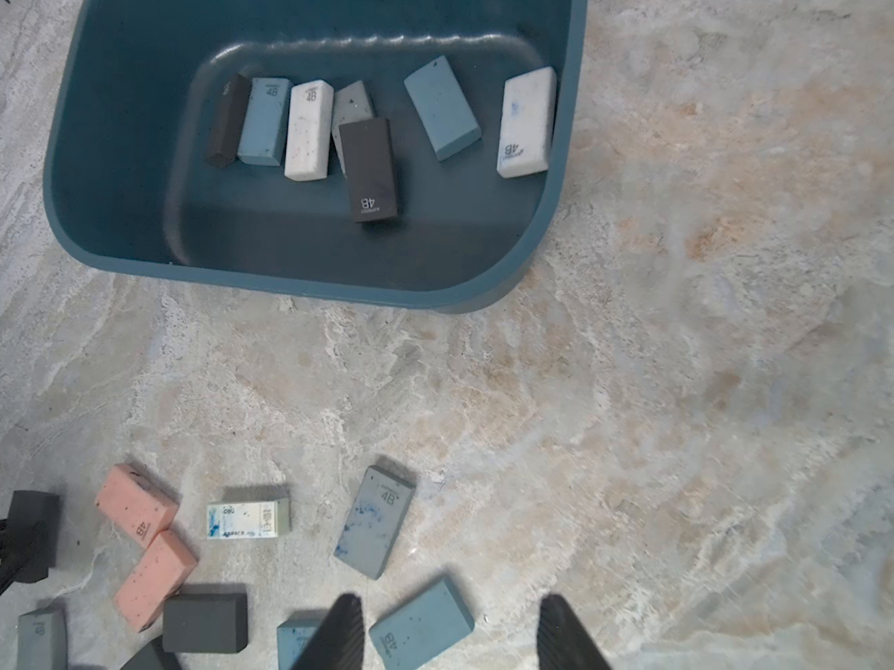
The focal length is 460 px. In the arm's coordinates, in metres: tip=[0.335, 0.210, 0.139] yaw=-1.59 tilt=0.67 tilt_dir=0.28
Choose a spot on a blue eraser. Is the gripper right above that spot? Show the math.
Blue eraser: at (423, 636)
Where the gripper would land: (517, 525)
Gap right in the image ≈ -0.042 m
Gap up in the image ≈ -0.046 m
Image right, in the arm's axes = (cos(yaw), sin(yaw)) = (cos(-1.59), sin(-1.59)) = (-0.019, -1.000)
Image up, in the arm's axes = (-sin(yaw), cos(yaw)) = (1.000, -0.019)
Move = gap right × image right + gap up × image up = -0.042 × (-0.019, -1.000) + (-0.046) × (1.000, -0.019) = (-0.045, 0.043) m
Goal = tip + move = (0.335, 0.210) + (-0.045, 0.043) = (0.290, 0.253) m
Distance to move = √((-0.045)² + 0.043²) = 0.062 m
Lined up (within 0.02 m)? 0.062 ≥ 0.02, so no
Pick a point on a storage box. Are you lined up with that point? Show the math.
Storage box: at (112, 127)
Where the gripper would land: (517, 525)
Gap right in the image ≈ -0.205 m
Gap up in the image ≈ 0.187 m
Image right, in the arm's axes = (cos(yaw), sin(yaw)) = (cos(-1.59), sin(-1.59)) = (-0.019, -1.000)
Image up, in the arm's axes = (-sin(yaw), cos(yaw)) = (1.000, -0.019)
Move = gap right × image right + gap up × image up = -0.205 × (-0.019, -1.000) + 0.187 × (1.000, -0.019) = (0.191, 0.201) m
Goal = tip + move = (0.335, 0.210) + (0.191, 0.201) = (0.526, 0.411) m
Distance to move = √(0.191² + 0.201²) = 0.277 m
Lined up (within 0.02 m)? 0.277 ≥ 0.02, so no
